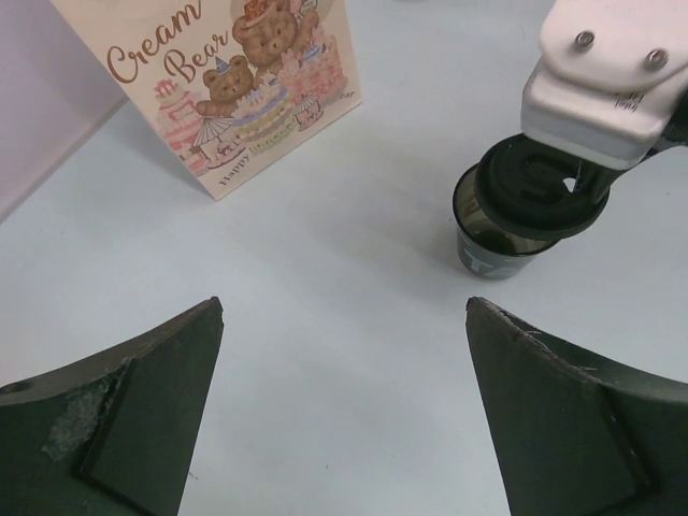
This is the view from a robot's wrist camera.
Poking the paper bag near column 214, row 98 so it moves toward the image's vertical centre line: right or left side?
1: left
2: right
-> 1
If this photo were mirrored left to right, would the part of the paper bag near column 214, row 98 end up on the left half?
1: no
2: yes
-> 1
